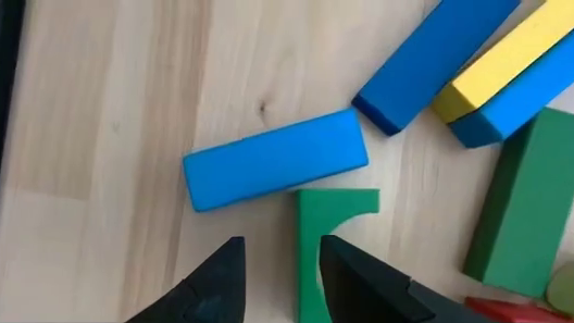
(1) Does the blue block at pixel 250,168 sit sideways between the green block at pixel 519,233 and the image's left edge?
Solution: yes
(2) To move the blue block at pixel 250,168 onto the spot of the red block at pixel 509,313 by the shortest path, which way does it go in the image, left or right?
Solution: right
